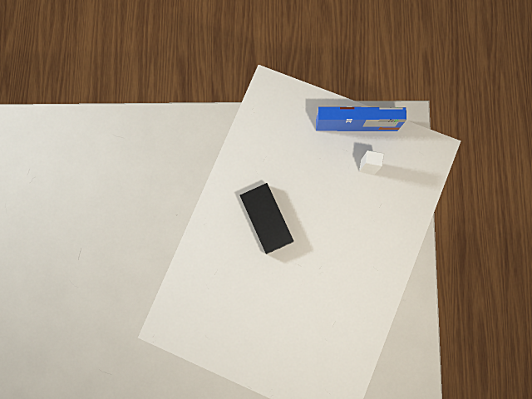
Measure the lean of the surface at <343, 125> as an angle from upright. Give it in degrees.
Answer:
0
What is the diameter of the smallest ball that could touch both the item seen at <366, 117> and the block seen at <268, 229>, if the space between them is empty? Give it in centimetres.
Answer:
10
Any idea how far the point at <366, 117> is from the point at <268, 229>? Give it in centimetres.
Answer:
19
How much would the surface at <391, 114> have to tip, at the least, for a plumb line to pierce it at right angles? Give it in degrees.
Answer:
0
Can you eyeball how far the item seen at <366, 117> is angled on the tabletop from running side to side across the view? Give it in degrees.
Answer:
1
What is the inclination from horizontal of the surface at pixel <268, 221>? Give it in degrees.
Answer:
0
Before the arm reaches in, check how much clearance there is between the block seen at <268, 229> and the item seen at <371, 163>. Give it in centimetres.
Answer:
12
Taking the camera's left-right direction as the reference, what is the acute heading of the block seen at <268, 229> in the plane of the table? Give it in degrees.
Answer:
66
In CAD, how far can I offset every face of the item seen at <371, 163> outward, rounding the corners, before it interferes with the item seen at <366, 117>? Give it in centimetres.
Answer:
4
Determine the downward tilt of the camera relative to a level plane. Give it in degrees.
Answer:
81
